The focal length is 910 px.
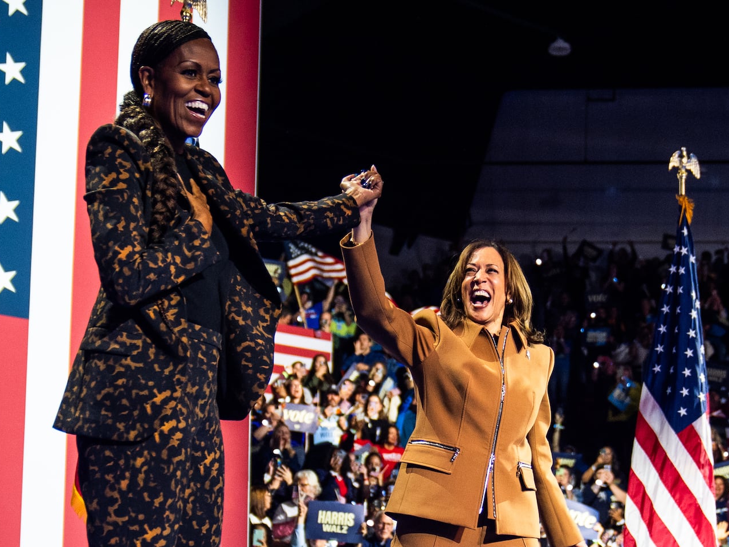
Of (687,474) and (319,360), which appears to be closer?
(687,474)

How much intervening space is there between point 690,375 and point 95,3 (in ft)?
13.7

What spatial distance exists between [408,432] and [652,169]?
5.92 m

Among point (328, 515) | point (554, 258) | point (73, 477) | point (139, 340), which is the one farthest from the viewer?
point (554, 258)

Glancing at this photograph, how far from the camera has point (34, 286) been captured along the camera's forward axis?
234 centimetres

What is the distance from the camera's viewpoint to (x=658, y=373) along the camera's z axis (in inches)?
220

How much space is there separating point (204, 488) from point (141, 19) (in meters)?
1.64

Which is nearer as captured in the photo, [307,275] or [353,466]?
[353,466]

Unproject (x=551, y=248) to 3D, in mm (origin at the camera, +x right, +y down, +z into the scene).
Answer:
(2317, -304, 11301)

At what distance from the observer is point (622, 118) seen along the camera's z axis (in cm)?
1200

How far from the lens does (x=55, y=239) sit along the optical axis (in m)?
2.38

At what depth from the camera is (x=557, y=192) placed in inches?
471

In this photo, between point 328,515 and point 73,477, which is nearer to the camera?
point 73,477

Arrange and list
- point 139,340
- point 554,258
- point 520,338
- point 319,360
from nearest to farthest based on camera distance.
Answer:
point 139,340, point 520,338, point 319,360, point 554,258

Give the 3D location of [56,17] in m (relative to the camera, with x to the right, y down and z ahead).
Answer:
(-0.82, -0.68, 2.43)

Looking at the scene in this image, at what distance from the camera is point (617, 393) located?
8.14 m

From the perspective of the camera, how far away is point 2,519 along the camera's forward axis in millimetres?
2226

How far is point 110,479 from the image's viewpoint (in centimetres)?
143

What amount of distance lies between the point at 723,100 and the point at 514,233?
3.18 meters

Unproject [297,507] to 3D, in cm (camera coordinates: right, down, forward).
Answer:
(-50, 173, 674)

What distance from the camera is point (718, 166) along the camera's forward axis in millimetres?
11634

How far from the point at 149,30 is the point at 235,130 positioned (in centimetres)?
148

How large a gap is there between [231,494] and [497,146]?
32.2 feet
